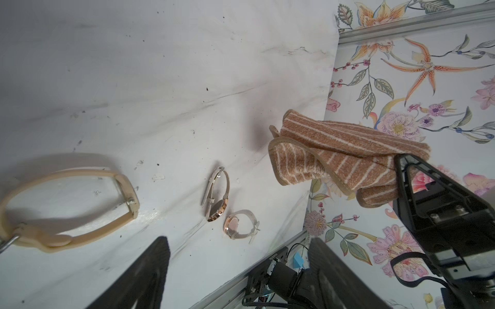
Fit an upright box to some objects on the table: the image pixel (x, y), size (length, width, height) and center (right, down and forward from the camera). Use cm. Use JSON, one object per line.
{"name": "wristwatch", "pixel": [214, 210], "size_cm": [6.9, 2.5, 2.5], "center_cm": [-4.3, 4.9, 23.7]}

